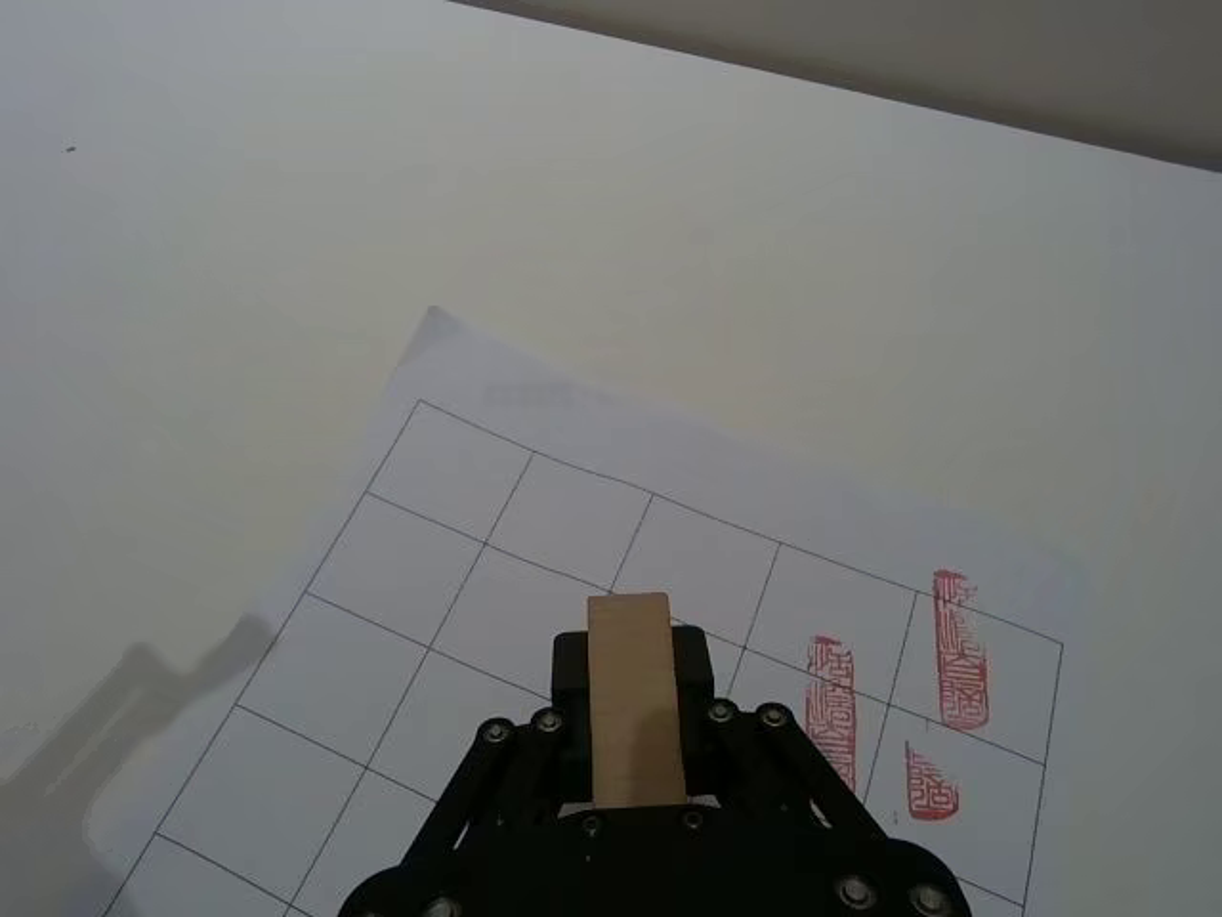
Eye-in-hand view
At what distance from the camera does the stamp at column 961, row 650 appear, in mm? Number only.

205

At what distance from the camera does the paper at column 516, row 491 appear, in mm? Number only.

228

For a two-finger grasp, how wide is the stamp at column 961, row 650, in mm? Number only.

13

How long is the stamp at column 961, row 650, in mm? Number only.

42

